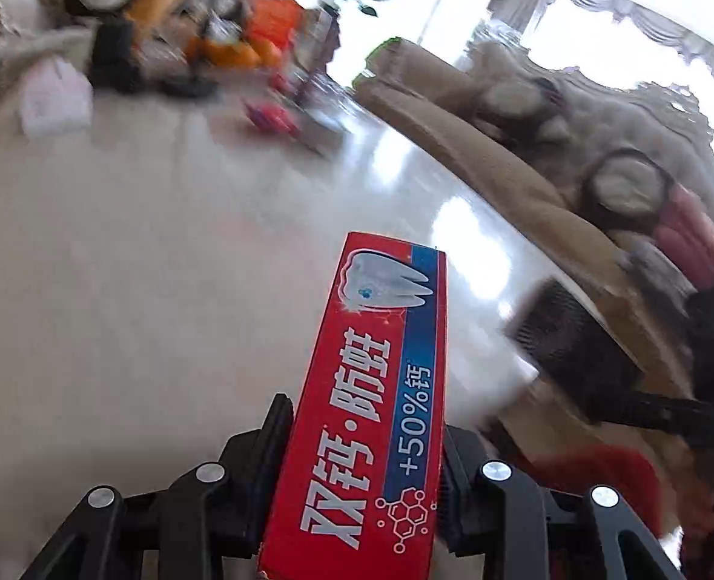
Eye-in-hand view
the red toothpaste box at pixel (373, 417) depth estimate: 8 cm
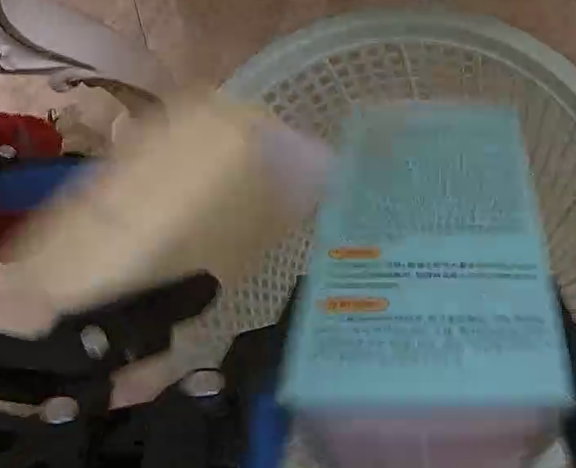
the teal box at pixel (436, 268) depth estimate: 8 cm
